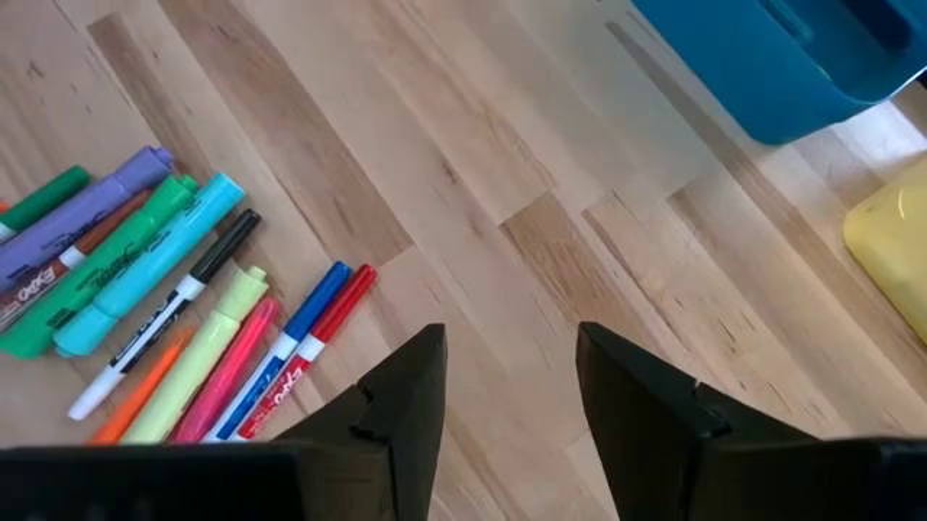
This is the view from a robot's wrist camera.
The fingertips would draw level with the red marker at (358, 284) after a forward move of 6 inches.
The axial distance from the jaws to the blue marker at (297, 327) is 5 inches.
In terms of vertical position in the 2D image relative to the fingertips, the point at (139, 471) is further down.
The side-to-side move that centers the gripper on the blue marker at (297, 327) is 4 inches left.
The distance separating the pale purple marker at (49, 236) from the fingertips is 11 inches.
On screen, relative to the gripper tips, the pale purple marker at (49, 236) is higher.
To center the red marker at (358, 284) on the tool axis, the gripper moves 3 inches left and 2 inches down.
